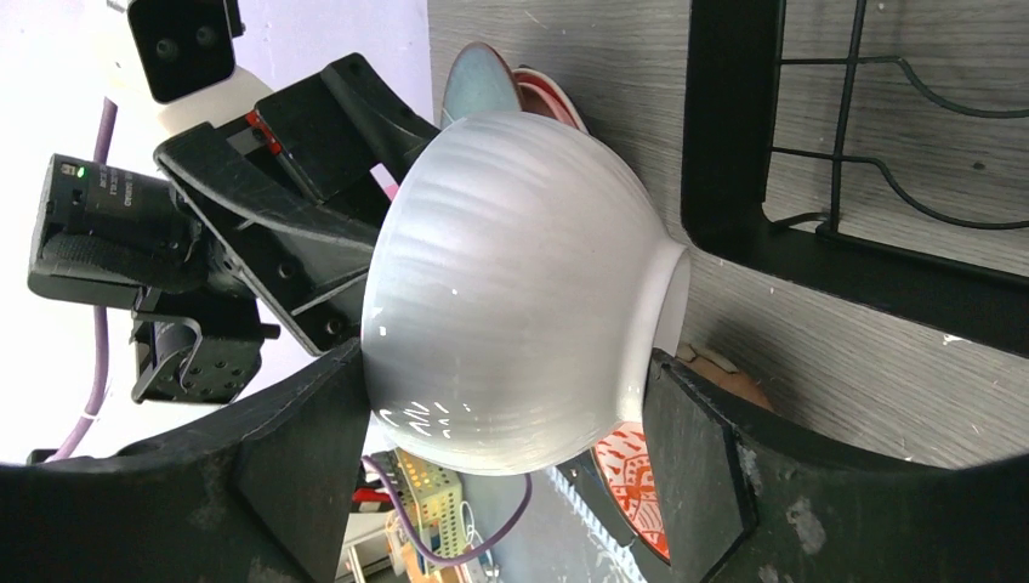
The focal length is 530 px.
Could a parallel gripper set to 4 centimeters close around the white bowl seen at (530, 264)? No
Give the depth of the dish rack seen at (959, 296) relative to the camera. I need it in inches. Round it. Depth: 6 inches.
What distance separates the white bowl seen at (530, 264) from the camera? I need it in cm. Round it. Somewhere near 12 centimeters.
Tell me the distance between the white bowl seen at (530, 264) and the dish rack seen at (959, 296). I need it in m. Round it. The distance is about 0.14 meters.
